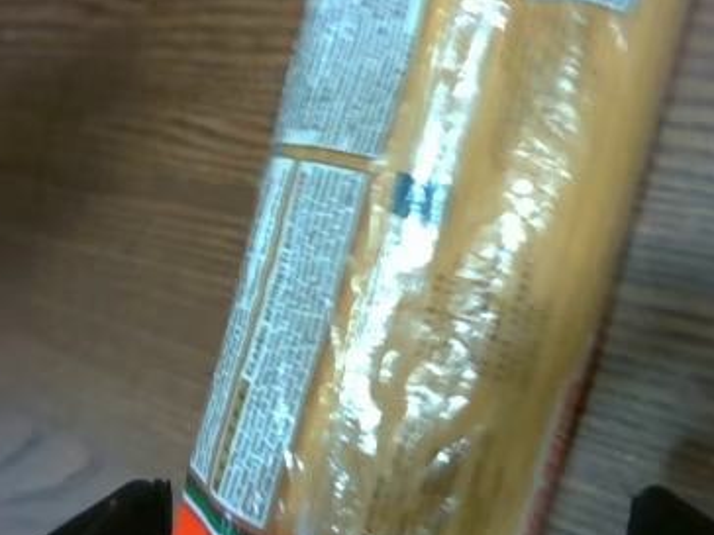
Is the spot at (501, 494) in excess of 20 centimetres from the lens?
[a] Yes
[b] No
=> b
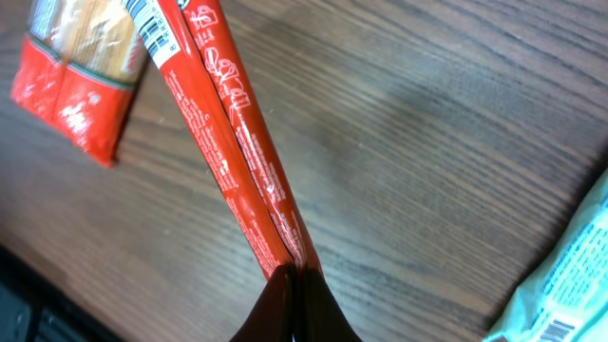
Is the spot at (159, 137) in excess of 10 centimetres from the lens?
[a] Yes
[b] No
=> a
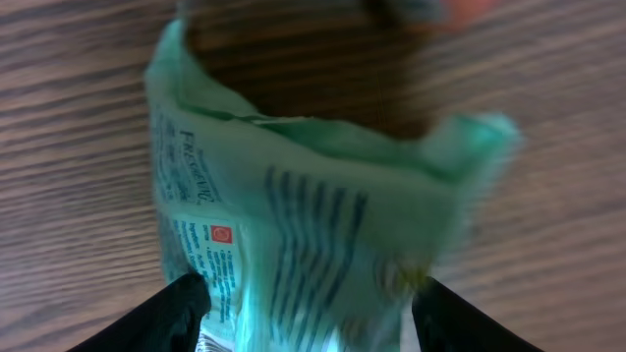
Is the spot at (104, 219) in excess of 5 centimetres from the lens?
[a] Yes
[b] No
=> a
